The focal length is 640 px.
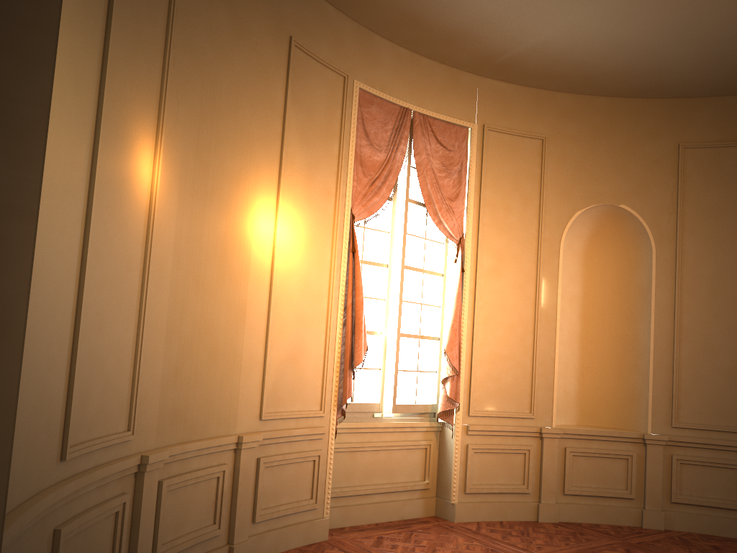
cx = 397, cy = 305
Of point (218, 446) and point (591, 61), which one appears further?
point (591, 61)

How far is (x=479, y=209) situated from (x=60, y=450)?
176 inches

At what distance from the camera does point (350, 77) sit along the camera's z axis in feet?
17.5

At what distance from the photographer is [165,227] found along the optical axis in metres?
3.47

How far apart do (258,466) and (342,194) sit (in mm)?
2242

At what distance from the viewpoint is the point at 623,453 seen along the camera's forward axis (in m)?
6.19

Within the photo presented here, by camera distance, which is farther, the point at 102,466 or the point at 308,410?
the point at 308,410

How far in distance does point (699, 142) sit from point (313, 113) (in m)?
3.93

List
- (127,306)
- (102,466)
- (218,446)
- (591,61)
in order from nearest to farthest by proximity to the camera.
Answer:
(102,466) < (127,306) < (218,446) < (591,61)

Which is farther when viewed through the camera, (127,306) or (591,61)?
(591,61)

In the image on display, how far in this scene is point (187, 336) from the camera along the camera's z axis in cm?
375

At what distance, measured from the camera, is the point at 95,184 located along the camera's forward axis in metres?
2.62

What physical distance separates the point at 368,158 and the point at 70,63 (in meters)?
3.29

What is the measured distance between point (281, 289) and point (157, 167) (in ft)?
5.09

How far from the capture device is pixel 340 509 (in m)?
5.44

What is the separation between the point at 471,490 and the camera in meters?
5.93

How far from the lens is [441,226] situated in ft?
19.6

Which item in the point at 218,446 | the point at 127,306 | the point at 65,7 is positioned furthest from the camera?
the point at 218,446

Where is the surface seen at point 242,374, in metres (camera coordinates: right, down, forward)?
(-1.05, 0.46, 4.32)

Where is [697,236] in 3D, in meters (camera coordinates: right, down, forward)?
(2.96, -0.68, 6.29)

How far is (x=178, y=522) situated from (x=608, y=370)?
15.2 feet

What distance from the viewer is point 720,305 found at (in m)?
6.18

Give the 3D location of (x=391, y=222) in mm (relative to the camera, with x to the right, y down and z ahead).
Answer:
(-56, -771, 5867)
